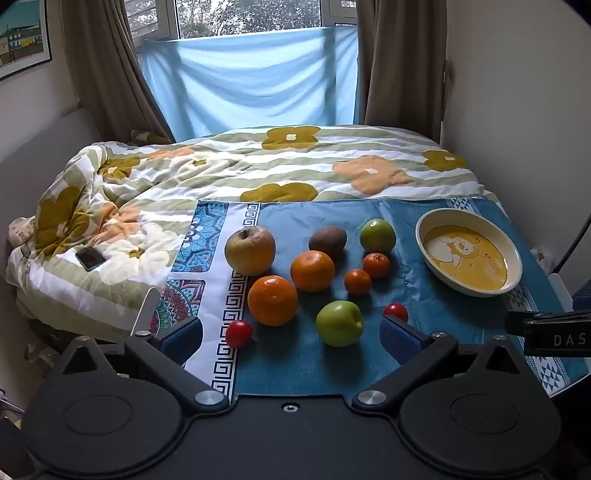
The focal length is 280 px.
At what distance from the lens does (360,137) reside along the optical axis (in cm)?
121.2

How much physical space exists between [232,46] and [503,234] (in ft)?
5.399

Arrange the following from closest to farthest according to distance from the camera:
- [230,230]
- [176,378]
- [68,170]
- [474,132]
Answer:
[176,378] → [230,230] → [68,170] → [474,132]

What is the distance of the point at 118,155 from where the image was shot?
3.955 ft

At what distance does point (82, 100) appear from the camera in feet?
3.811

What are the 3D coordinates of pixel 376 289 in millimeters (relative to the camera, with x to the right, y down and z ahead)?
(122, 48, 376)

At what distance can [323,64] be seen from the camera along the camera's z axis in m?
1.368

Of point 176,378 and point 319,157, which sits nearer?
point 176,378

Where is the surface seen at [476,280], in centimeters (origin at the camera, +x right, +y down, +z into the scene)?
(29.3, 3.8, 36.3)

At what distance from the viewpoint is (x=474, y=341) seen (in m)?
0.296

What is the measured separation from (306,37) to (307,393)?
5.665 feet

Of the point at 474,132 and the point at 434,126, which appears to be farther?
the point at 434,126

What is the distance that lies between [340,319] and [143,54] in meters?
1.874

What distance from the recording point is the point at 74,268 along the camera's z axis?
69.3 cm

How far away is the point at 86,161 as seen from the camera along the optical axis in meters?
0.831

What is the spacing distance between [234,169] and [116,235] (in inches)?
21.34

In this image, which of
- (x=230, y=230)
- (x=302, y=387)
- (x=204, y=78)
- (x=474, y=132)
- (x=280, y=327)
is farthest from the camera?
(x=204, y=78)

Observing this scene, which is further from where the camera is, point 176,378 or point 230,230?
point 230,230

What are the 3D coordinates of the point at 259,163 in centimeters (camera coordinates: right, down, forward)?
(-13.0, -38.6, 110.7)

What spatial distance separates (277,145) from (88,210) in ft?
2.874

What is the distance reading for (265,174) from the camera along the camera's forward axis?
1.034m

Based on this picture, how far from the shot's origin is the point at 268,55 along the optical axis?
1313mm

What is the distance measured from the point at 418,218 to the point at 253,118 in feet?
4.710
